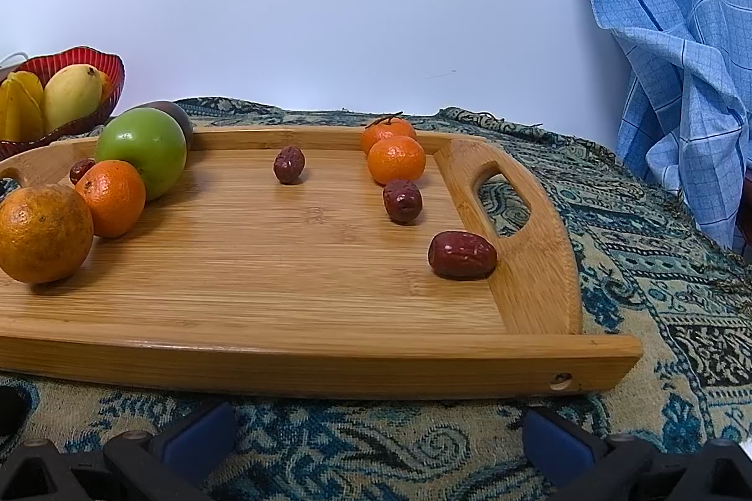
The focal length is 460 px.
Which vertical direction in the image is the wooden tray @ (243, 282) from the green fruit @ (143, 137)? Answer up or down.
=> down
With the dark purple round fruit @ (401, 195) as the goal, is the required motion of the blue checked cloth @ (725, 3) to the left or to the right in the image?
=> left
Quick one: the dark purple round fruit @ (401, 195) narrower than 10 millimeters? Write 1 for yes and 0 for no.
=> 0
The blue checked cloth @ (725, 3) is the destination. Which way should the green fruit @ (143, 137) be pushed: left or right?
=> right
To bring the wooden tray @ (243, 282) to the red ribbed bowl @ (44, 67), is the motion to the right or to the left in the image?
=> left
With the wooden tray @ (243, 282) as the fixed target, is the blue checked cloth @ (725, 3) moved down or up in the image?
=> down
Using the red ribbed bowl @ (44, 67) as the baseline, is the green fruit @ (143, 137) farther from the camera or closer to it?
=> closer
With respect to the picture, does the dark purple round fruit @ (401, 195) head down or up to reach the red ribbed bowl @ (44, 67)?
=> up
